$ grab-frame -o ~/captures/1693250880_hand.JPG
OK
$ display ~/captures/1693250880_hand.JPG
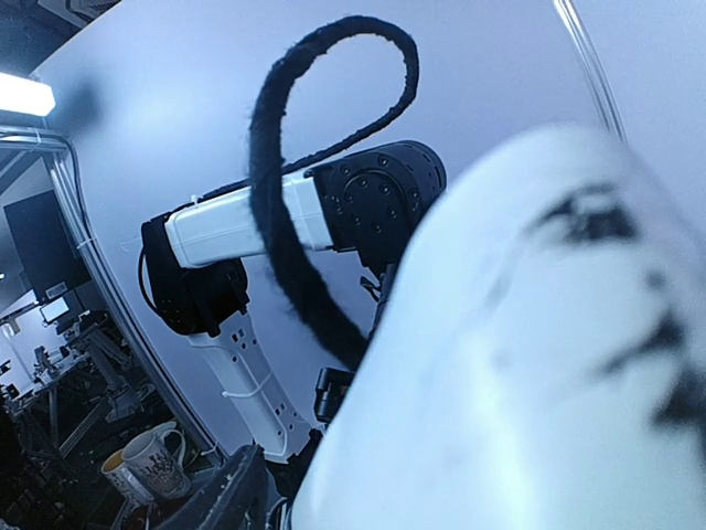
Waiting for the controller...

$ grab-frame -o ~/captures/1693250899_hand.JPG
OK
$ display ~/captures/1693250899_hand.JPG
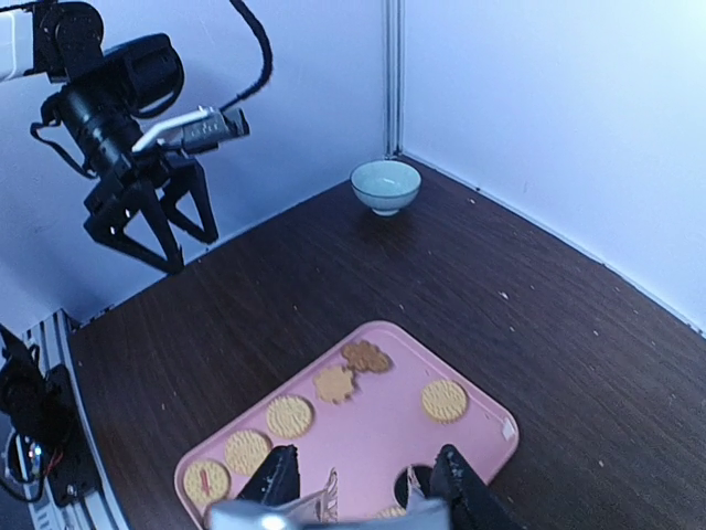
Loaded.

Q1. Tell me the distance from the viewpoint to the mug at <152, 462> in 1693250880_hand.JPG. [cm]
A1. Estimated at 58.8 centimeters.

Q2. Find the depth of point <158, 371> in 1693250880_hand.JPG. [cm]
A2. Maybe 63.6 centimeters.

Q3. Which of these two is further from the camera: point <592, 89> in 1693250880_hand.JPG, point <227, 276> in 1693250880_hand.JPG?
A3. Farther: point <592, 89> in 1693250880_hand.JPG

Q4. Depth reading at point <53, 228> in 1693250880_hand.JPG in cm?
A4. The depth is 62.3 centimeters.

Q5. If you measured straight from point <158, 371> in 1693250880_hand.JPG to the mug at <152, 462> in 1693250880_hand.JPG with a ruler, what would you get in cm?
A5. approx 18.8 centimeters

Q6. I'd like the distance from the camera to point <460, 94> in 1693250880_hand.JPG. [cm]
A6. Maybe 58.1 centimeters.

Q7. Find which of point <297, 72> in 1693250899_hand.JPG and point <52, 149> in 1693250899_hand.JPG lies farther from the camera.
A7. Point <297, 72> in 1693250899_hand.JPG is the farther one.

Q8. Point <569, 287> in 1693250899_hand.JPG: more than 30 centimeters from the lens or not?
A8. Yes

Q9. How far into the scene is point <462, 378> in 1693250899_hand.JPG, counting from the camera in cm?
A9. 37.9 centimeters or so.

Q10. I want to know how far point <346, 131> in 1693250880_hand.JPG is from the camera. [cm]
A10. Point <346, 131> in 1693250880_hand.JPG sits about 58.2 centimeters away.

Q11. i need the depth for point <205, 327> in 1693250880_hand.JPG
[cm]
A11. It's 34.8 centimeters away.

